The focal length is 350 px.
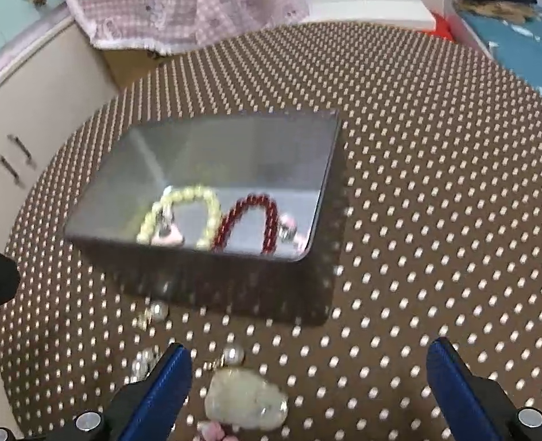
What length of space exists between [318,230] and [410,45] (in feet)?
1.110

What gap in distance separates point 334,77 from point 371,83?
3.8cm

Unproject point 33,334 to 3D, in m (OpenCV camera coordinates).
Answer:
(-0.188, 0.081, 0.222)

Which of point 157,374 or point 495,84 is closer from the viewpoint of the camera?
point 157,374

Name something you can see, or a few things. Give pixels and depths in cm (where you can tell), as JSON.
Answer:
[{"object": "dark red bead bracelet", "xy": [249, 215]}, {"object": "pale green bead bracelet", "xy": [183, 198]}, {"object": "silver metal tin", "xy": [128, 157], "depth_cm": 22.8}, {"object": "round brown polka-dot table", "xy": [456, 221], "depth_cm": 20.3}, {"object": "pale jade pendant", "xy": [246, 396], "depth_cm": 15.6}]

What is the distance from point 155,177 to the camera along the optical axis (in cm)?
25.9

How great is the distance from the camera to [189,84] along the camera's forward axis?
1.290 feet

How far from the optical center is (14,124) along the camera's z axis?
28.46 inches

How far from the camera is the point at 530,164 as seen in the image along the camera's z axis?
8.60 inches

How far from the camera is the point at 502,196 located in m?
0.207

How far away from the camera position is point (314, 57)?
1.217ft

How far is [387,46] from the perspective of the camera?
0.366 metres

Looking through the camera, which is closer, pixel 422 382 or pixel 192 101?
pixel 422 382

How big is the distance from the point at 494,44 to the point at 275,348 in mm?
1214

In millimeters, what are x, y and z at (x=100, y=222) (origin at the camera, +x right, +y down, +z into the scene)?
(-108, -1, 206)

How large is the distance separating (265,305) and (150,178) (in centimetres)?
14.1

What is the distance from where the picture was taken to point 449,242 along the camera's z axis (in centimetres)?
19.5

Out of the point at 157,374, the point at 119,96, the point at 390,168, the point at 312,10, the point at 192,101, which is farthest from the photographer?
the point at 312,10
